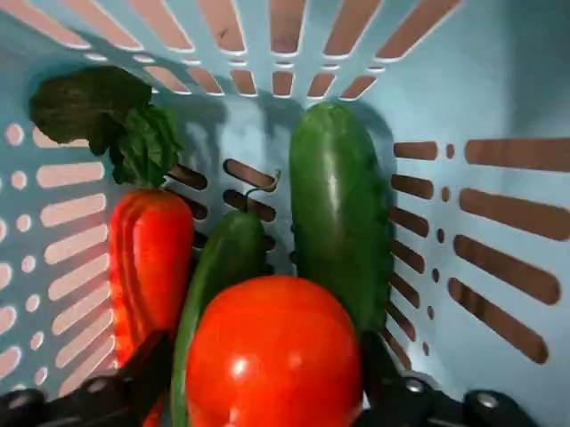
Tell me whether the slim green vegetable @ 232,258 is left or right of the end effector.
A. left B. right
A

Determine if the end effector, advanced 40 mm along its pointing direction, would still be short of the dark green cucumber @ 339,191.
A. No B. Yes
A

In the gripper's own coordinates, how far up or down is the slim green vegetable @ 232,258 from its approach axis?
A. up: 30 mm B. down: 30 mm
A

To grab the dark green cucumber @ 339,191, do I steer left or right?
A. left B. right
B

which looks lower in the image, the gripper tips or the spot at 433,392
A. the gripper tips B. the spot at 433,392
B

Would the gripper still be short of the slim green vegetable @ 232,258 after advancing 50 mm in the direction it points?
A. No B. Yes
A

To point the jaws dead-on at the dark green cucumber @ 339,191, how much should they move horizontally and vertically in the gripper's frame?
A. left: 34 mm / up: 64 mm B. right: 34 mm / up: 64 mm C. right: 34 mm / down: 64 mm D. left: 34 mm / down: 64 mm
B

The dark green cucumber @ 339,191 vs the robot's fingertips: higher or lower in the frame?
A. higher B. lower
A

